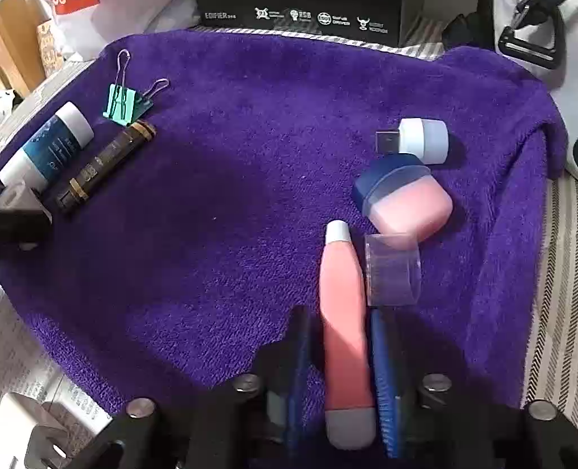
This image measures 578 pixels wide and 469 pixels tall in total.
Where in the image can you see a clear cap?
(394, 270)

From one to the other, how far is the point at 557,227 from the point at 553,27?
3.95 inches

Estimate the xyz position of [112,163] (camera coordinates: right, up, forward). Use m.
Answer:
(-0.111, 0.043, 0.195)

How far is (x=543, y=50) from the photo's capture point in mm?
111

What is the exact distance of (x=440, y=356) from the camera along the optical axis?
11.3 centimetres

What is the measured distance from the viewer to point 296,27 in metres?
0.27

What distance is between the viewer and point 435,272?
0.434ft

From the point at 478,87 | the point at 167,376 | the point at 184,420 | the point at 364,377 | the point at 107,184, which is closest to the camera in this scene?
the point at 184,420

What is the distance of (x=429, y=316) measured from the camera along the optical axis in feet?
0.40

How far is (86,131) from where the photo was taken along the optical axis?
21.1 centimetres

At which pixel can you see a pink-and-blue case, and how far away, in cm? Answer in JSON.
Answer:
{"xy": [408, 200], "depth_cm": 13.3}

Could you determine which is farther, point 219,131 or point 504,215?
point 219,131

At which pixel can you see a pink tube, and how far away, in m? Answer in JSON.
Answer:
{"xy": [346, 324], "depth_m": 0.115}

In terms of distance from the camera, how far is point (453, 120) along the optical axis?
0.16 meters

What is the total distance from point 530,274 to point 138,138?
0.22m

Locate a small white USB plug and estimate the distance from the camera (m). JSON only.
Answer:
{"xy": [422, 140], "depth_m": 0.148}

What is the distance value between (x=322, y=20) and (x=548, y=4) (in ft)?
0.65

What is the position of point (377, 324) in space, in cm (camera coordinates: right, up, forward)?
(2.8, -2.9, 10.6)

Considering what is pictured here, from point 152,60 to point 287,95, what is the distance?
5.27 inches

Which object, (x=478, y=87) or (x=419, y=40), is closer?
(x=478, y=87)

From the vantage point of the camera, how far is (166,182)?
0.609 ft
